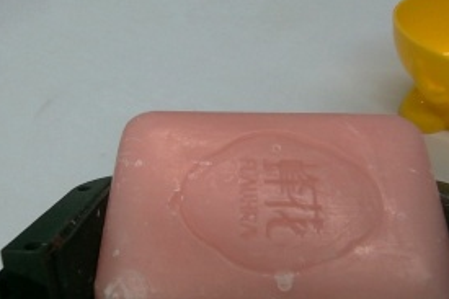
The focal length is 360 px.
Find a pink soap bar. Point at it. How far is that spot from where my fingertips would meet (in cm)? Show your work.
Where the fingertips would meet: at (264, 210), depth ≈ 11.2 cm
Pink soap bar: at (276, 234), depth ≈ 7.4 cm
Forward = object depth - fingertip depth = 7.4 - 11.2 = -3.8 cm
Right of the fingertips ≈ 0.0 cm
Down from the fingertips ≈ 0.2 cm
Distance = sqrt(forward^2 + right^2 + down^2) = sqrt((-3.8)^2 + 0.0^2 + 0.2^2) = 3.8 cm
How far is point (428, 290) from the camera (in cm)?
7.1
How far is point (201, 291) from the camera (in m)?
0.070
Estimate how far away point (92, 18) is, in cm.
30.3
